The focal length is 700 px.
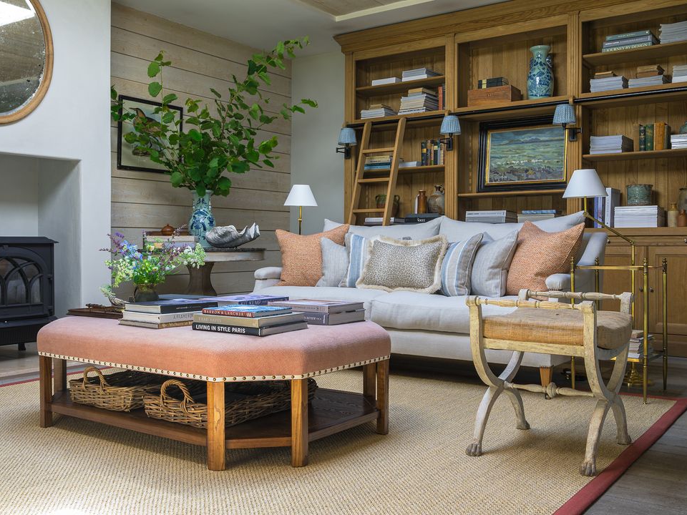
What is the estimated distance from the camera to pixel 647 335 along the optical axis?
3.36 metres

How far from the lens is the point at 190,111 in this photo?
209 inches

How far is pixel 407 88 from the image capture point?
6103 mm

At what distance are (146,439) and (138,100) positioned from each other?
349 cm

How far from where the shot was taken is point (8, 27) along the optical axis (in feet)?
13.7

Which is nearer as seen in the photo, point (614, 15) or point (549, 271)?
point (549, 271)

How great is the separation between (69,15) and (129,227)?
5.25 ft

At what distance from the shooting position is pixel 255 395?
254 centimetres

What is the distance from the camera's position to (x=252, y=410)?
240 cm

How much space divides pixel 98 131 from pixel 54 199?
22.4 inches

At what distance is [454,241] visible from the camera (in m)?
4.17

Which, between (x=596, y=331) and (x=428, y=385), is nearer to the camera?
(x=596, y=331)

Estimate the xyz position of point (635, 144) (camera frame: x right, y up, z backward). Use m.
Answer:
(2.12, 0.82, -5.09)

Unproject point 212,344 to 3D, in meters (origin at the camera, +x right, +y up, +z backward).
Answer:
(-0.41, -0.27, -2.21)

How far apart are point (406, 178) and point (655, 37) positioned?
2.25 m

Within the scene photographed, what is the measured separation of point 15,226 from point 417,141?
11.0ft

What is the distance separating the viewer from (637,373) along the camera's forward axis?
11.8ft

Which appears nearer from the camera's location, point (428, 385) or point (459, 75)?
point (428, 385)

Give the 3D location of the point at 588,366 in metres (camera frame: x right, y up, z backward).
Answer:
(0.75, -0.33, -2.15)

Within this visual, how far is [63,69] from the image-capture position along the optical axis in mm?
4448

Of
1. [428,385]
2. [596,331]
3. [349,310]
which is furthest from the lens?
[428,385]

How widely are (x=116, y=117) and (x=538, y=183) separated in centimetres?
321

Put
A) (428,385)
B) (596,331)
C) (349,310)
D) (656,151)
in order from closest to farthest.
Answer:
(596,331) → (349,310) → (428,385) → (656,151)
